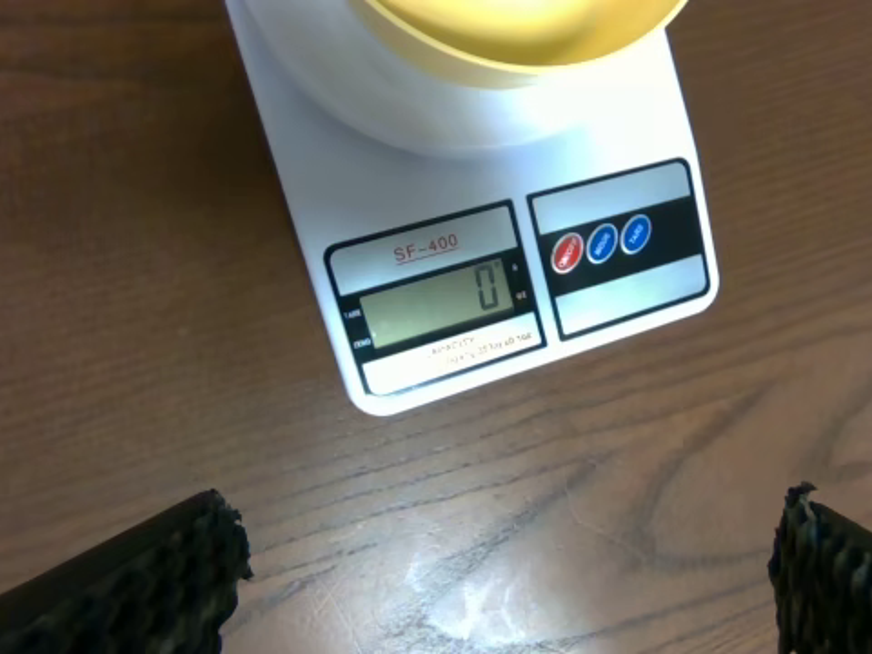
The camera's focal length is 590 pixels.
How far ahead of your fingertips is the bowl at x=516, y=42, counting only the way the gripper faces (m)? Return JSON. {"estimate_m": 0.138}
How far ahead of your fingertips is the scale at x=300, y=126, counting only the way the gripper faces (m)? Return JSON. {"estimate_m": 0.128}
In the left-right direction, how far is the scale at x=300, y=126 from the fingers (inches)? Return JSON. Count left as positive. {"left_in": 2.7}
